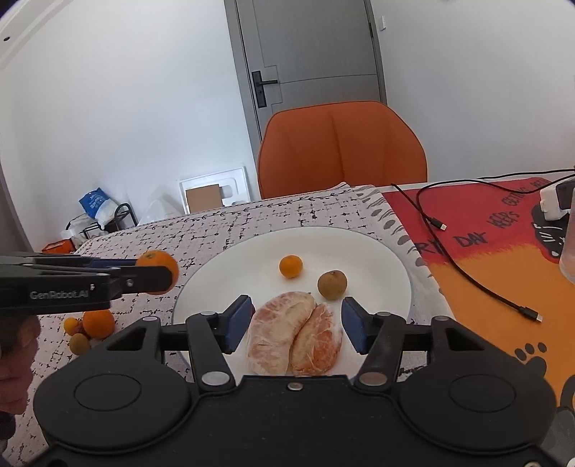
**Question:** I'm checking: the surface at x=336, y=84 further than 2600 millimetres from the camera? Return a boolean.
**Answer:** false

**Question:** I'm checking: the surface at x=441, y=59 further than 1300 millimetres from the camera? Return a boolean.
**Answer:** false

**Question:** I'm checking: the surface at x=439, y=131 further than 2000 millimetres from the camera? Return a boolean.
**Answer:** false

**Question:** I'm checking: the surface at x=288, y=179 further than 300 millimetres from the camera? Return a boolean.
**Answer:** true

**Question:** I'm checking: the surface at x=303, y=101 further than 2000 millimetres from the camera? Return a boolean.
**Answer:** false

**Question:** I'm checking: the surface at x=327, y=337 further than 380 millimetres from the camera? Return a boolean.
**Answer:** false

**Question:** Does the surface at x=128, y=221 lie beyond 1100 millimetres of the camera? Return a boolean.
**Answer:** true

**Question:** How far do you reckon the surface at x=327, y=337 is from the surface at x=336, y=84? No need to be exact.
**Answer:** 1623 millimetres

